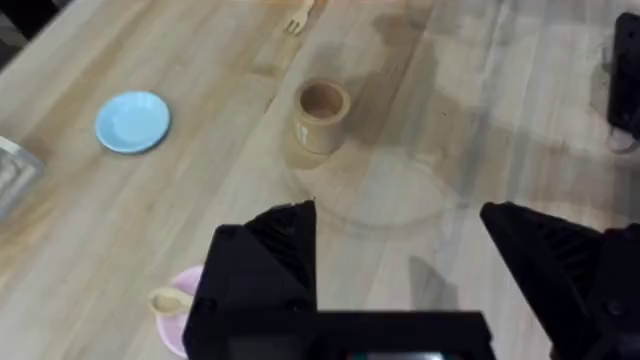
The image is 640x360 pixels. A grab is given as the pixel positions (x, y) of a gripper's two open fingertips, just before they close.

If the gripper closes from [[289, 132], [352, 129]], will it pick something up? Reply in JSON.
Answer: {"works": true}

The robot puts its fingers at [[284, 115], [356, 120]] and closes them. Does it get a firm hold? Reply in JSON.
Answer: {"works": true}

